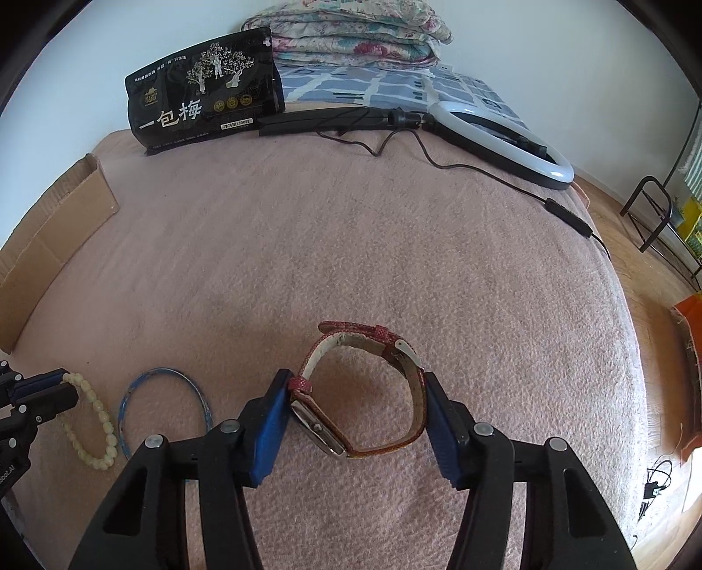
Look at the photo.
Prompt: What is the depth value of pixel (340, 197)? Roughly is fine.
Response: It's roughly 212 mm from the lens.

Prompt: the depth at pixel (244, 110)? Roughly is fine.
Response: Maybe 267 mm.

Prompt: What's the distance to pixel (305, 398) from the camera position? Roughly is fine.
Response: Approximately 101 mm.

